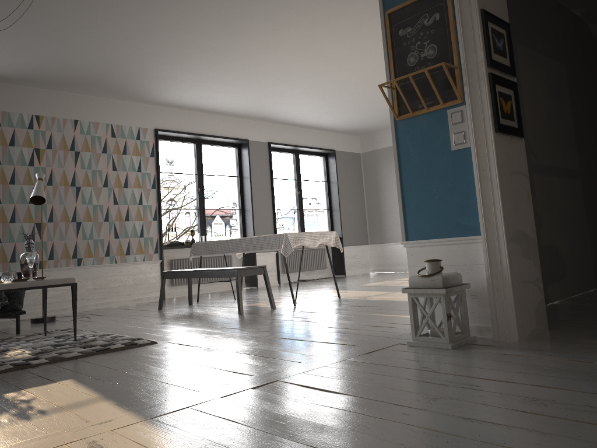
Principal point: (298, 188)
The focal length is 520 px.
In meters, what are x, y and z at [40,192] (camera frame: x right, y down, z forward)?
(-2.88, 0.04, 5.75)

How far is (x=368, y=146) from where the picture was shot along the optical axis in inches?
446

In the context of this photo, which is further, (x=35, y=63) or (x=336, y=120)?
(x=336, y=120)

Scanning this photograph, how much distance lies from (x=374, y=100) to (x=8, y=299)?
20.1 ft

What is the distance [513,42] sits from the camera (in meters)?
4.48

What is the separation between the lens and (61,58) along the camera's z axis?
19.7 feet

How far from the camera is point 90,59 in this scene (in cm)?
607

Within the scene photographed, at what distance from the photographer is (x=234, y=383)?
239 centimetres

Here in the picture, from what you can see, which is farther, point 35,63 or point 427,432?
point 35,63

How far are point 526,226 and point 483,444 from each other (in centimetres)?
189

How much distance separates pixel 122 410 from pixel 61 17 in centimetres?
420

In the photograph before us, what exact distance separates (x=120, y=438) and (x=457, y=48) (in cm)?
273

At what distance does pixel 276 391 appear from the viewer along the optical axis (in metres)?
2.22

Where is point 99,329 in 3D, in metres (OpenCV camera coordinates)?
(-1.83, 1.30, 4.77)

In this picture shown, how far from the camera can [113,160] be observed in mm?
7501

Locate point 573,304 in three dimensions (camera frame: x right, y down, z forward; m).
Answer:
(2.21, 0.92, 4.13)

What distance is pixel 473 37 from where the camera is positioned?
307cm

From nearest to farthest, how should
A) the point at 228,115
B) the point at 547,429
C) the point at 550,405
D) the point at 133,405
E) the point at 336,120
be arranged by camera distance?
the point at 547,429
the point at 550,405
the point at 133,405
the point at 228,115
the point at 336,120

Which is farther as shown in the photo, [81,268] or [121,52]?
[81,268]

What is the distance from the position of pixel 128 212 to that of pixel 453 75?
18.5 ft

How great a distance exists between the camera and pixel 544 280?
423 centimetres

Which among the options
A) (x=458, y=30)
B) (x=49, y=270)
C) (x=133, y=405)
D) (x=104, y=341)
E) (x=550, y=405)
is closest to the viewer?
(x=550, y=405)

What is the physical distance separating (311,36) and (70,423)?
4842 millimetres
